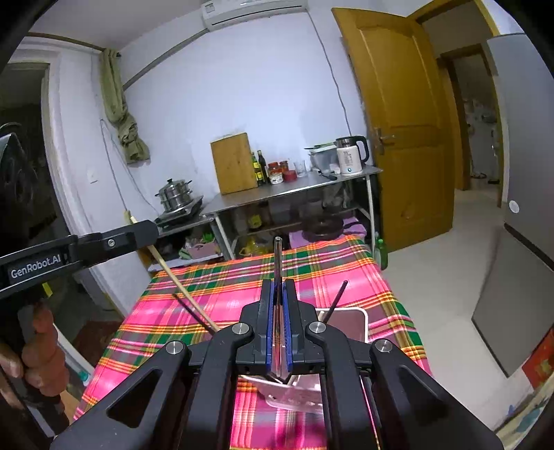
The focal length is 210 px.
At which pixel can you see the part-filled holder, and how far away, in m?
(350,322), 0.235 m

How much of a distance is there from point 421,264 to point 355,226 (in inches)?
24.76

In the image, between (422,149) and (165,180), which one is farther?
(165,180)

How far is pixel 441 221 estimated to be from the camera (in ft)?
4.831

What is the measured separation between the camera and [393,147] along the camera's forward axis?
121.4 centimetres

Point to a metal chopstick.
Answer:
(278,267)

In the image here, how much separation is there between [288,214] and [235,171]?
1.737ft

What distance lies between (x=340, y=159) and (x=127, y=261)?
1.622m

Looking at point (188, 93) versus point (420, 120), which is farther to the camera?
point (188, 93)

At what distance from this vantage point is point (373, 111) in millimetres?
1132

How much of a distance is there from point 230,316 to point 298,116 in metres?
1.506

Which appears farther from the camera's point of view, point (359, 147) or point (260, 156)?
point (260, 156)

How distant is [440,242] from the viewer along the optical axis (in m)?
1.449

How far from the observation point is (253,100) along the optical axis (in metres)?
1.410

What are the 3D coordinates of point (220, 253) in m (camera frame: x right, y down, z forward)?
(-0.372, 0.139, 1.400)

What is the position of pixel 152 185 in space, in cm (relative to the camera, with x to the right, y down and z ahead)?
(-109.7, -41.8, 164.4)

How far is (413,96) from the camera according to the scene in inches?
41.27

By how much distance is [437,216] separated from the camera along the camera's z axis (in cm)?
144.9

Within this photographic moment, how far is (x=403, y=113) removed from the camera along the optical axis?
1.109 meters
